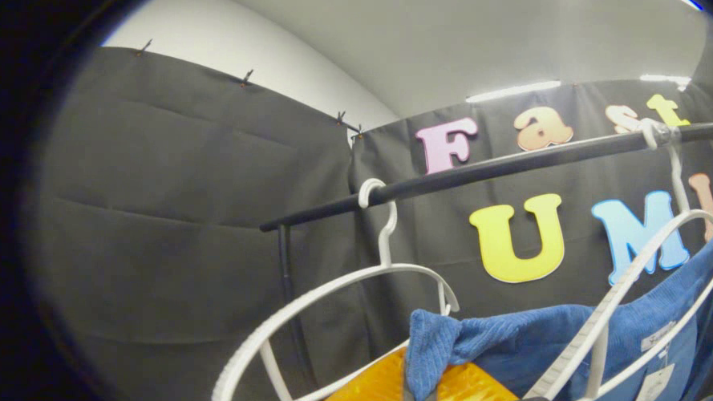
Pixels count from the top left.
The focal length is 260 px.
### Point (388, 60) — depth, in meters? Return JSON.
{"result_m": 2.243}

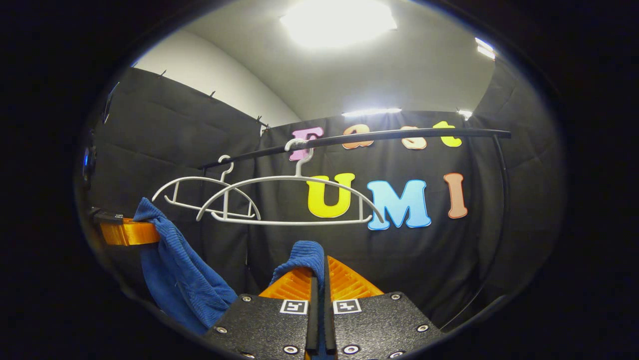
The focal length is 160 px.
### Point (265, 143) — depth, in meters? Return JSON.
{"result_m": 1.317}

